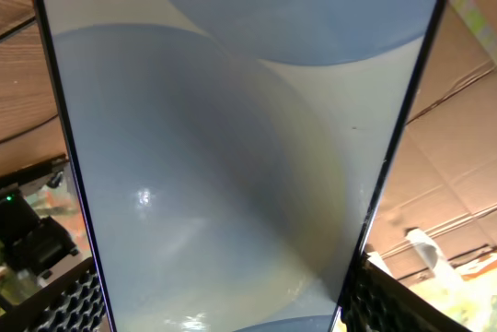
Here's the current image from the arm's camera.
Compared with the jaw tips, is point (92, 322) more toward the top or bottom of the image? Bottom.
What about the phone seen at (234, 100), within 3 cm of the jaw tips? No.
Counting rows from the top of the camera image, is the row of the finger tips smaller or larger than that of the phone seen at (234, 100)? Larger.
